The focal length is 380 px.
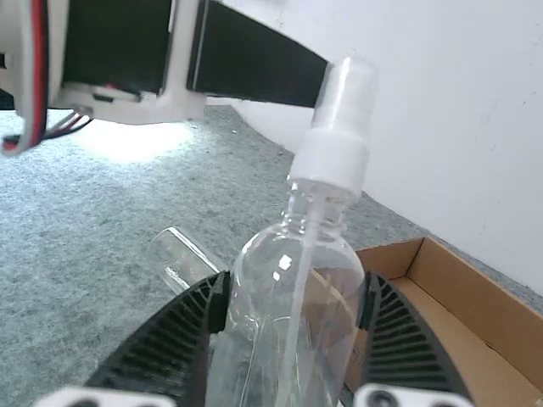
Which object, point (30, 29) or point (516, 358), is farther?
point (516, 358)

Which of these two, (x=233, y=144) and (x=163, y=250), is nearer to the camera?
(x=163, y=250)

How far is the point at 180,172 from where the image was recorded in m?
0.503

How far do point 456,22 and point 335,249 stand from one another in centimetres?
44.3

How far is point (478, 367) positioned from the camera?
31.1 cm

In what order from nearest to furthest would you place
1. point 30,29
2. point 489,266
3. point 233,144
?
1. point 30,29
2. point 489,266
3. point 233,144

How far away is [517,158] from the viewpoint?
1.405ft

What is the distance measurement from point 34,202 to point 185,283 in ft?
0.596

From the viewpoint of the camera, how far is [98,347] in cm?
25.2

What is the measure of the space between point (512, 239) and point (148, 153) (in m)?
0.475

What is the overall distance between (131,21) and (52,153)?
0.441 meters

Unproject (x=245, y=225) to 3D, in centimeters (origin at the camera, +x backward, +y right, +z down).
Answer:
(-42.4, -3.8, 2.4)

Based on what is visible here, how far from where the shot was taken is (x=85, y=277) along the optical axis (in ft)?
0.992

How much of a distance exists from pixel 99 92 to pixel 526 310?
340 millimetres

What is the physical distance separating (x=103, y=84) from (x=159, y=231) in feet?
0.956

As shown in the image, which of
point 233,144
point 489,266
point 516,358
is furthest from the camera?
point 233,144

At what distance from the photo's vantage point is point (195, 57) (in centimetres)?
10.5

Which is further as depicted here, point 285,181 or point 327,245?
point 285,181

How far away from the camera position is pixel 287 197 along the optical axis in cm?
51.1

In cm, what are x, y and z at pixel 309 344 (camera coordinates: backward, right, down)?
(-11.4, 0.9, 4.2)

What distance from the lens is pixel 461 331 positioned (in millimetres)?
344

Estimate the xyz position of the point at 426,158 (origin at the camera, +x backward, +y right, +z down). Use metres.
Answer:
(-0.502, 0.192, -0.059)

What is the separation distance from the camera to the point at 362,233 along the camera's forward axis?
46.9 cm
